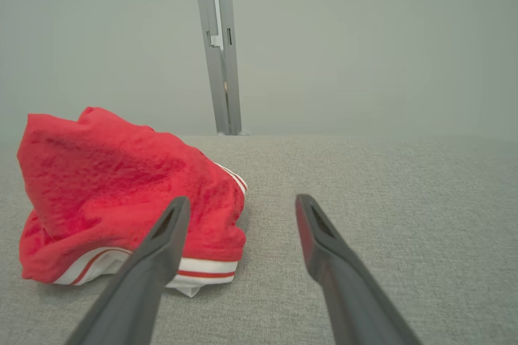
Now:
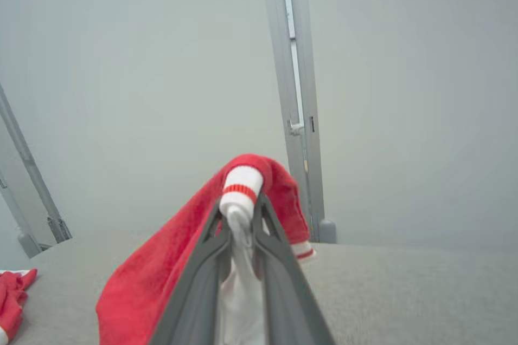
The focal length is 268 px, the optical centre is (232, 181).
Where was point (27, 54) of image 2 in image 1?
out of view
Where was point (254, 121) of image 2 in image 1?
[175, 31]
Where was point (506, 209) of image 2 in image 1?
[375, 119]
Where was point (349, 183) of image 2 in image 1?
[261, 97]
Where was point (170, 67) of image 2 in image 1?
out of view
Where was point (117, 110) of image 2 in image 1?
[23, 11]
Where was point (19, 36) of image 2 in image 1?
out of view
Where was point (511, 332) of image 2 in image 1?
[337, 162]
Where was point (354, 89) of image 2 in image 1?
[266, 4]
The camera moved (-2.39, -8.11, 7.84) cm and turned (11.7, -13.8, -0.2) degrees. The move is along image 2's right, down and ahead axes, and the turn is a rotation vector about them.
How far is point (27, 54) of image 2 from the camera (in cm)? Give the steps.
Match in image 1: out of view, so can't triangulate
Estimated depth ≈ 79.6 cm
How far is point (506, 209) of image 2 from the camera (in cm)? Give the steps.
Match in image 1: (375, 119)
Lens distortion: too large to triangulate
Estimated depth ≈ 51.1 cm
